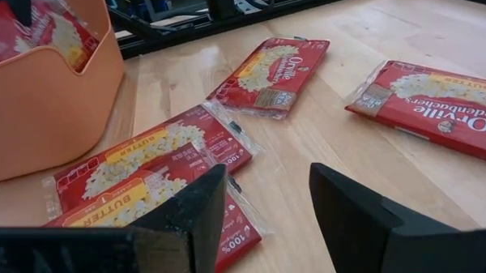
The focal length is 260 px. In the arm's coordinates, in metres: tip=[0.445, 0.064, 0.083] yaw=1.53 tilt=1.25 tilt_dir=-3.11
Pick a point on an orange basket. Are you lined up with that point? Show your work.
Orange basket: at (47, 103)
Where the gripper would land if lowered straight down: (289, 262)
Gap right in the picture ≈ -0.188 m
Gap up in the picture ≈ 0.118 m
Picture right, in the arm's axes = (cos(yaw), sin(yaw)) = (cos(1.53), sin(1.53)) = (0.041, 0.999)
Picture up, in the arm's axes = (-sin(yaw), cos(yaw)) = (-0.999, 0.041)
Move = gap right · picture right + gap up · picture up = -0.188 · (0.041, 0.999) + 0.118 · (-0.999, 0.041) = (-0.126, -0.183) m
Goal = tip + move = (0.445, 0.064) + (-0.126, -0.183) = (0.319, -0.119) m
Distance to move = √((-0.126)² + (-0.183)²) = 0.222 m
Lined up (within 0.02 m)? 0.222 ≥ 0.02, so no
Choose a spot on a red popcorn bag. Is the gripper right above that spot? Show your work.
Red popcorn bag: at (437, 104)
Where the gripper would land if lowered straight down: (289, 262)
Gap right in the picture ≈ 0.148 m
Gap up in the picture ≈ 0.118 m
Picture right, in the arm's axes = (cos(yaw), sin(yaw)) = (cos(1.53), sin(1.53)) = (0.041, 0.999)
Picture up, in the arm's axes = (-sin(yaw), cos(yaw)) = (-0.999, 0.041)
Move = gap right · picture right + gap up · picture up = 0.148 · (0.041, 0.999) + 0.118 · (-0.999, 0.041) = (-0.112, 0.153) m
Goal = tip + move = (0.445, 0.064) + (-0.112, 0.153) = (0.333, 0.217) m
Distance to move = √((-0.112)² + 0.153²) = 0.190 m
Lined up (within 0.02 m)? 0.190 ≥ 0.02, so no
